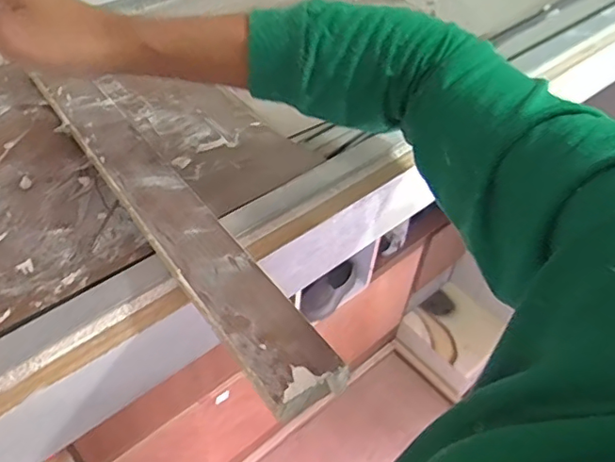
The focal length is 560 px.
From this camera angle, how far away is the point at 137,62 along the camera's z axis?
0.384m

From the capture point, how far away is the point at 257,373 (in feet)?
1.048

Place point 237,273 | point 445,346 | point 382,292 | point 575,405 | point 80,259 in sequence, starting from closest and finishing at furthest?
point 575,405 → point 237,273 → point 80,259 → point 382,292 → point 445,346

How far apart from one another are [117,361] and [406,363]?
85.37 inches

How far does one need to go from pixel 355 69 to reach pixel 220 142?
204mm

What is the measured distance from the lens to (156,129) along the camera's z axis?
23.12 inches

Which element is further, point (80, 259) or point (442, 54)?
point (80, 259)

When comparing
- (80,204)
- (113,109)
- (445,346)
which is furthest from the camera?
(445,346)

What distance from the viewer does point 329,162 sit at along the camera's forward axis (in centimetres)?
51.1

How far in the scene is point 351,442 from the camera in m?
2.200

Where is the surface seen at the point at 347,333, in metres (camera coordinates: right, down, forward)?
(0.151, 0.392, 2.144)

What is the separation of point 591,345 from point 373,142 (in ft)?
1.074

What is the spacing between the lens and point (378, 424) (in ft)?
7.367

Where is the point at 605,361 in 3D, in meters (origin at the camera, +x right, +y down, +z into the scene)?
(0.122, 0.054, 0.232)

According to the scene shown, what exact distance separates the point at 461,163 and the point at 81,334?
279mm

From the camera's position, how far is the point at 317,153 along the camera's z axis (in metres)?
0.545

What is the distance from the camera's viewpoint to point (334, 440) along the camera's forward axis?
219.7 cm

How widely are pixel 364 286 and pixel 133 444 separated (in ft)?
2.963

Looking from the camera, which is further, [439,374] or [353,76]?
[439,374]

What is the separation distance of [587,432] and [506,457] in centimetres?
4.3

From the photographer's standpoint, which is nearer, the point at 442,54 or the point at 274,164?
the point at 442,54

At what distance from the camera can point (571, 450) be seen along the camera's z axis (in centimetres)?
22.7

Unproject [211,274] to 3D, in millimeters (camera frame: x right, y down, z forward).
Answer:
(-66, 30, 378)
